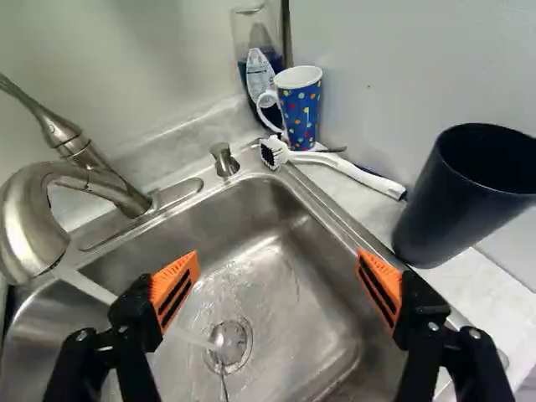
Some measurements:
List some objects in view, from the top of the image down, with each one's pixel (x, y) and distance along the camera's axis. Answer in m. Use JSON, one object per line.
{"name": "dish soap bottle", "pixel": [257, 43], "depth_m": 0.363}
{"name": "blue polka dot mug", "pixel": [297, 94], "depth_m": 0.344}
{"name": "metal faucet", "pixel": [62, 135], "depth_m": 0.267}
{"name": "white scrub brush", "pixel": [275, 152], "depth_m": 0.393}
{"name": "metal faucet", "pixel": [225, 165], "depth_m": 0.429}
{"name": "black cup", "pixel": [475, 178], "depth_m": 0.208}
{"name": "stainless steel sink", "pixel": [276, 254], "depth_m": 0.526}
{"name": "metal sink drain", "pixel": [234, 337], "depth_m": 0.443}

